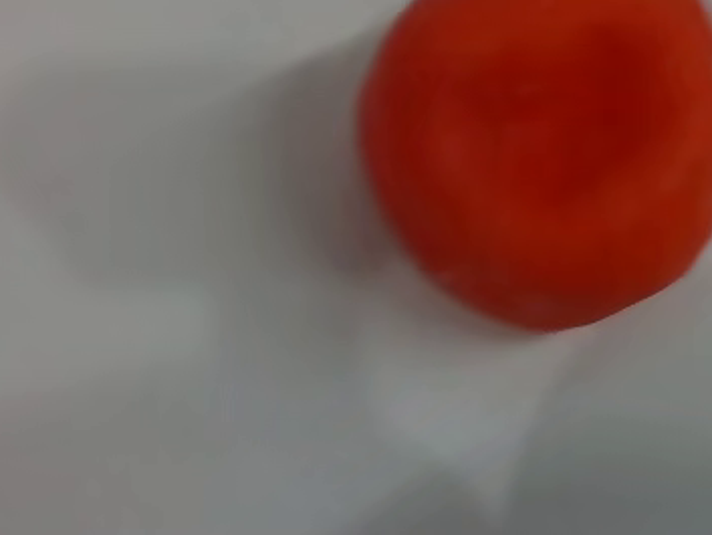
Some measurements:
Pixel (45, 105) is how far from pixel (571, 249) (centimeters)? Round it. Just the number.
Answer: 13
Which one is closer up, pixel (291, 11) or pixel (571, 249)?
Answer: pixel (571, 249)
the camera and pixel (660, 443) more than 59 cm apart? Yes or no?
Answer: no
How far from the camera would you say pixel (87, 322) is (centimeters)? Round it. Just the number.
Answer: 28
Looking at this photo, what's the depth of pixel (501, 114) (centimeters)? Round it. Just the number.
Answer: 25
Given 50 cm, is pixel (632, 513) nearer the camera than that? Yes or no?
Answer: yes
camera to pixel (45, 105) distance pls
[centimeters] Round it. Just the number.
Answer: 29
